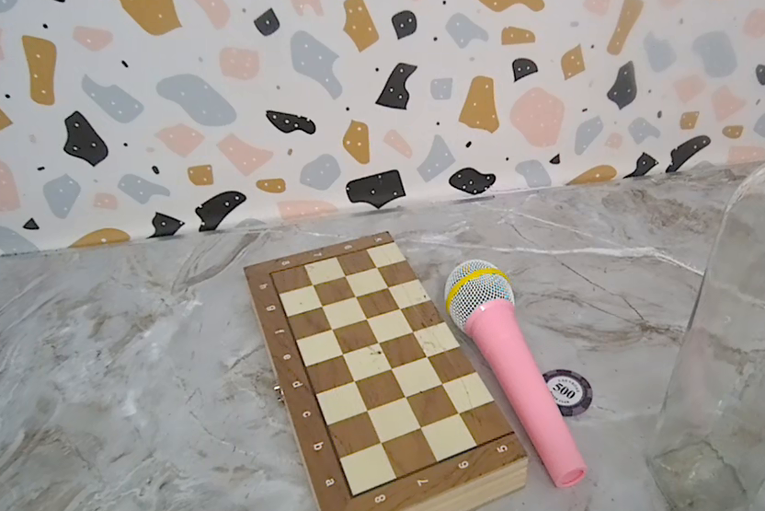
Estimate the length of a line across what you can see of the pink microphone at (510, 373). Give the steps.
Physical span ≈ 16.7 cm
Endpoints: (463, 262), (559, 486)
Span in pixels = √((559 − 463)² + (486 − 262)²) = 244 px
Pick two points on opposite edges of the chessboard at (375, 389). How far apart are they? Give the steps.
Physical span ≈ 11.7 cm
Endpoints: (290, 418), (468, 359)
Span in pixels = √((468 − 290)² + (418 − 359)²) = 188 px
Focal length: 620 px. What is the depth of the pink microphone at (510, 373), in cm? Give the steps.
Depth = focal length × physical span / span in pixels = 620 × 16.7 / 244 = 42.4 cm
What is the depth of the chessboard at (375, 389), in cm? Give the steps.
Depth = focal length × physical span / span in pixels = 620 × 11.7 / 188 = 38.6 cm
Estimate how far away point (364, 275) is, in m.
0.47
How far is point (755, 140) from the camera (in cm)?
70.2
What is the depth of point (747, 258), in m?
0.27
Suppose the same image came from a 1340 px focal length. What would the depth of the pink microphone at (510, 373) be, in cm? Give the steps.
Depth = focal length × physical span / span in pixels = 1340 × 16.7 / 244 = 91.7 cm
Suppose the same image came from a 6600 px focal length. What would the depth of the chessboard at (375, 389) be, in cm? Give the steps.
Depth = focal length × physical span / span in pixels = 6600 × 11.7 / 188 = 410.7 cm
